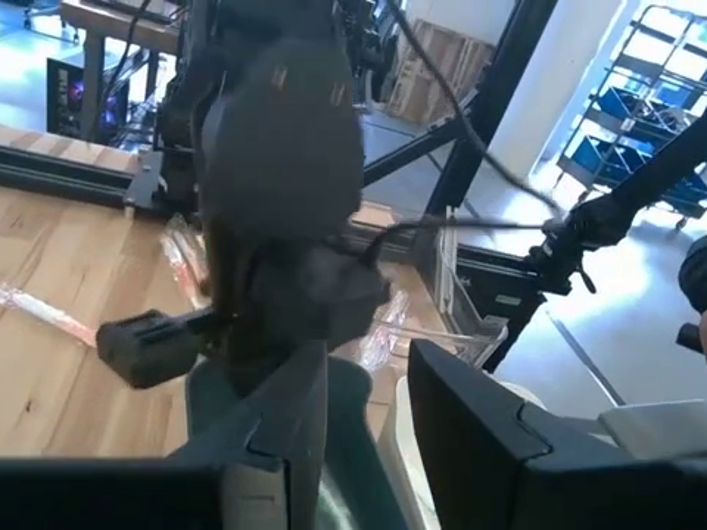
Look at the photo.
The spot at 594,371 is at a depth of 234 centimetres.
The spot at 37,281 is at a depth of 45 centimetres.
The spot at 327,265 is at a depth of 25 centimetres.
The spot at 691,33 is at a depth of 433 centimetres.
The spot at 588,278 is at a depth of 79 centimetres.
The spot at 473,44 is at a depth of 444 centimetres.
